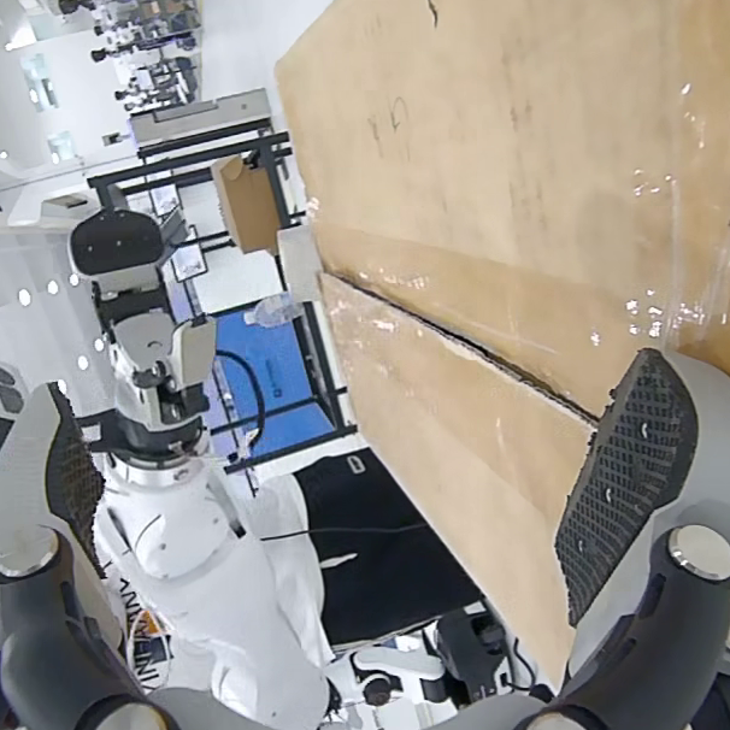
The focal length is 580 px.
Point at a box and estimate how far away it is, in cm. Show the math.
Location: (247, 205)
Edge pixels: (235, 155), (259, 250)
Size in the image = √((259 − 235)² + (250 − 155)²) = 98 px
Physical size ≈ 22.4 cm
Distance = focal length × physical size / size in the image = 580 × 22.4 / 98 = 132.6 cm
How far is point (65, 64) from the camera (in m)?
5.313
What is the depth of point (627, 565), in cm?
7.6
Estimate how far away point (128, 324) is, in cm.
37.6
